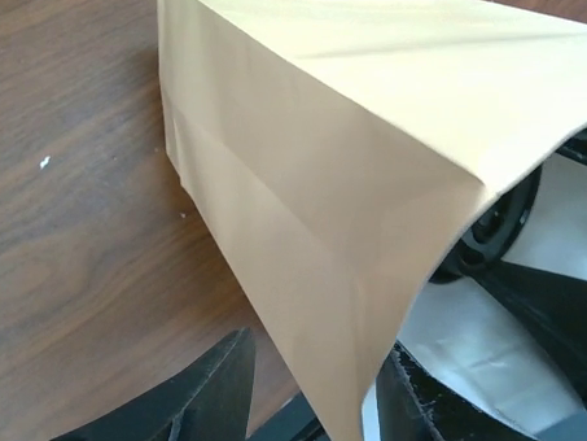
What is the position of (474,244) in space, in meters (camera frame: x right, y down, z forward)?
(0.085, 0.011, 0.229)

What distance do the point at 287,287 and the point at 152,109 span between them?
0.228m

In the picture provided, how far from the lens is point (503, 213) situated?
9.06 inches

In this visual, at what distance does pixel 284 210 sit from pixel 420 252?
7.0 centimetres

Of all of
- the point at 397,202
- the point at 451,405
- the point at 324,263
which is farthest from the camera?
the point at 324,263

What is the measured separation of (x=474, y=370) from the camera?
0.210 meters

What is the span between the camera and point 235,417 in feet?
0.385

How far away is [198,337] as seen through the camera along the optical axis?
352 millimetres

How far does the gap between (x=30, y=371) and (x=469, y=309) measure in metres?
0.261

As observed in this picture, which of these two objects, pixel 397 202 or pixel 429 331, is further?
pixel 429 331

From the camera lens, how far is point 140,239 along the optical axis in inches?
13.61

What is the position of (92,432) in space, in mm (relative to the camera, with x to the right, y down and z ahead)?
(-31, 33, 79)

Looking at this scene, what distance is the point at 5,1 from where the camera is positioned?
0.332 m

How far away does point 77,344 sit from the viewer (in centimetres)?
32.5

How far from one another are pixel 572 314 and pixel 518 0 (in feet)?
1.359

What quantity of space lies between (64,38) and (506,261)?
0.301 meters

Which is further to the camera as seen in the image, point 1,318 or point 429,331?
point 1,318

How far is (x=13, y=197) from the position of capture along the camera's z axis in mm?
321

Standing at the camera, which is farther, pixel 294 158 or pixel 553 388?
pixel 553 388

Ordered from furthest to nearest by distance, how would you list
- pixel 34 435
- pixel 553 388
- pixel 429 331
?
1. pixel 34 435
2. pixel 429 331
3. pixel 553 388

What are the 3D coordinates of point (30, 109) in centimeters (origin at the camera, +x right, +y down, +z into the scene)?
(-16.1, -6.7, 33.0)

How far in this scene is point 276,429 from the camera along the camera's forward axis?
1.201 feet

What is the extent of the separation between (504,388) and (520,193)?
0.089 meters
